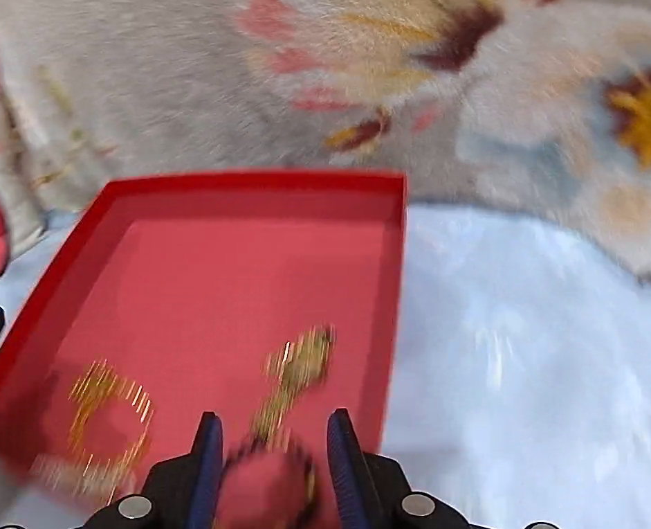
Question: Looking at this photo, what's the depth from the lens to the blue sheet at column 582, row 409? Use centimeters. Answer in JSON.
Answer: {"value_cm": 19.5}

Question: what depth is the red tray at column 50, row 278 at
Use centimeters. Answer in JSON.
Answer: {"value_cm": 26.4}

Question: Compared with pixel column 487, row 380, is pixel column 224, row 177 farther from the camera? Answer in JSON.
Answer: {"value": true}

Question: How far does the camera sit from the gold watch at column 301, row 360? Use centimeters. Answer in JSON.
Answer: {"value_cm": 24.3}

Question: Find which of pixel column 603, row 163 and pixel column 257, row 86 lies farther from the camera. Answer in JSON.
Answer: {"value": "pixel column 257, row 86"}

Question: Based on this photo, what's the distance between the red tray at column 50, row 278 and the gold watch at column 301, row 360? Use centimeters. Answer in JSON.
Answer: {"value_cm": 19.2}

